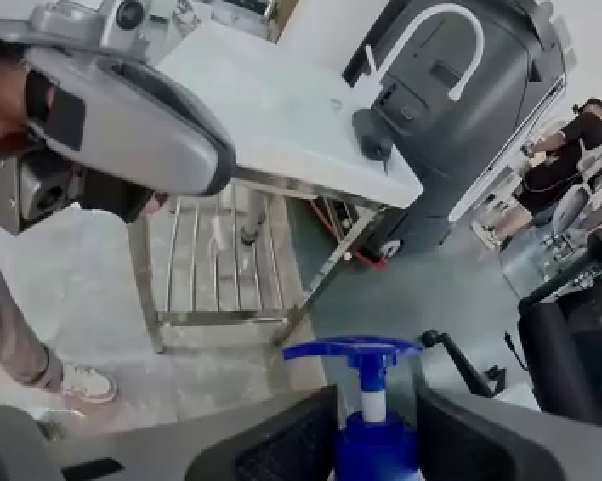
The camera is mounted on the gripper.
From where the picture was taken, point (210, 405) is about 0.728 m away.
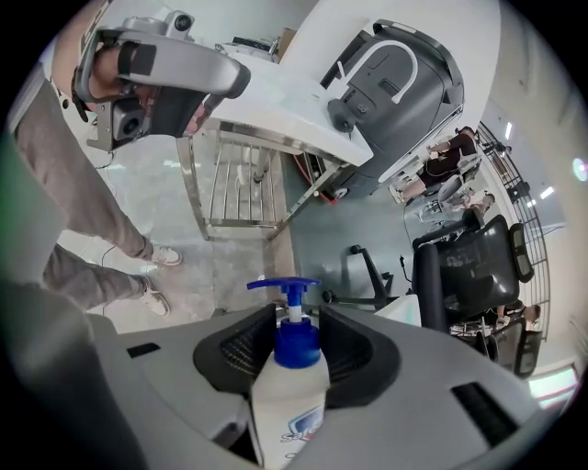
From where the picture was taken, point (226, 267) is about 0.747 m away.
